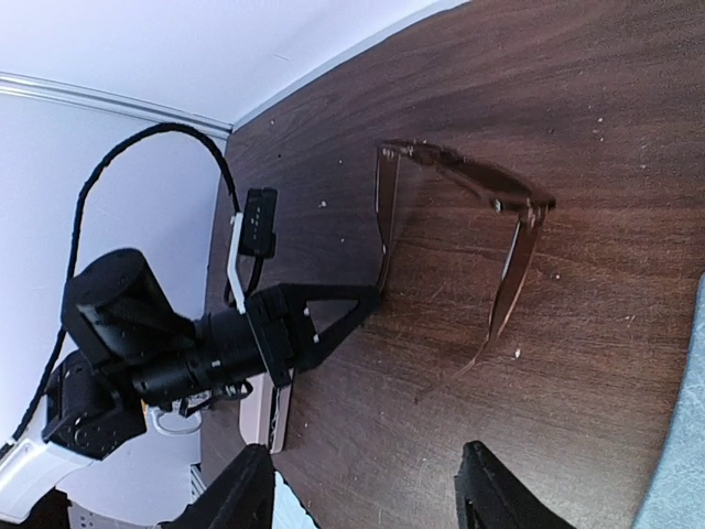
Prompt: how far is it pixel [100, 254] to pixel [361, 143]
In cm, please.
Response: About 54 centimeters

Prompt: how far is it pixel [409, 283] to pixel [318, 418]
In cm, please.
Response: About 18 centimeters

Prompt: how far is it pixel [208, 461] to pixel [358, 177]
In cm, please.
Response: About 59 centimeters

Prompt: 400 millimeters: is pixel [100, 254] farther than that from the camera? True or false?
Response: True

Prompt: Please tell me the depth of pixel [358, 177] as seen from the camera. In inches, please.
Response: About 14 inches

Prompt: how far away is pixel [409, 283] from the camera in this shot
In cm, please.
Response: About 29 centimeters

